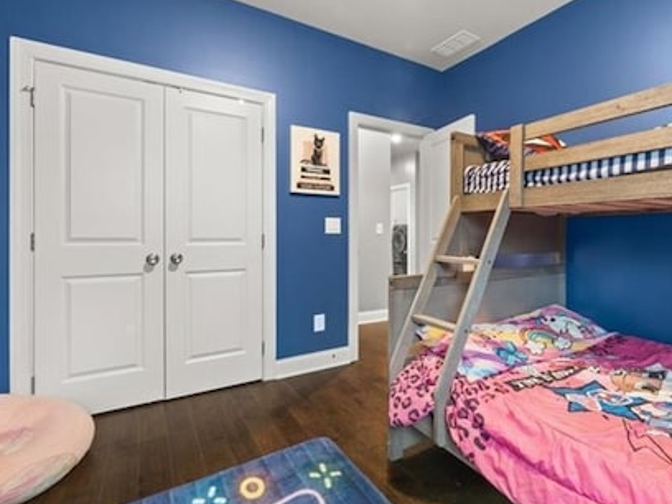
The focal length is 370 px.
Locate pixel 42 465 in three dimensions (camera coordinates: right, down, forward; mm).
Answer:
(-1203, 880, 1904)

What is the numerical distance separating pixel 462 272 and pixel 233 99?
2.05 metres

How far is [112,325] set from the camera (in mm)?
2609

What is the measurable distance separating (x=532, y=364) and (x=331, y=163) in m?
2.12

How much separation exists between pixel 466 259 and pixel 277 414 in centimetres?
152

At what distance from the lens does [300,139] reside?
298 centimetres

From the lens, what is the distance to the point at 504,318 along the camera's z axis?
2.22 m

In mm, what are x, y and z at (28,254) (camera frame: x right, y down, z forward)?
(-1669, -16, 2396)

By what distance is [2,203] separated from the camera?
2.32 metres

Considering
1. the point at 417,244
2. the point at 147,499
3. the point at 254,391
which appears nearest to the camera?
the point at 147,499

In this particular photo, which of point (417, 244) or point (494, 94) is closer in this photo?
point (494, 94)

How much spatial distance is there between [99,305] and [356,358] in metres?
1.91

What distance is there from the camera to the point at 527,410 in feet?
4.26

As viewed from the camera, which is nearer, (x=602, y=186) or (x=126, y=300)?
(x=602, y=186)

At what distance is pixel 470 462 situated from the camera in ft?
4.78

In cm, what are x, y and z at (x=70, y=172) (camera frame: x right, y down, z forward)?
(-153, -50, 244)

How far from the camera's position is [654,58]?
186 cm

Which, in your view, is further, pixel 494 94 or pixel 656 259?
pixel 494 94

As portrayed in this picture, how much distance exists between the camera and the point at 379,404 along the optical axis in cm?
251

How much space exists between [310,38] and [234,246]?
1.77 meters

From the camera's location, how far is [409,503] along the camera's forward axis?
1618 mm

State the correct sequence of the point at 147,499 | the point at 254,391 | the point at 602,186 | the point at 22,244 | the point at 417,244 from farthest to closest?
1. the point at 417,244
2. the point at 254,391
3. the point at 22,244
4. the point at 147,499
5. the point at 602,186

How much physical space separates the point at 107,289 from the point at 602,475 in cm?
267
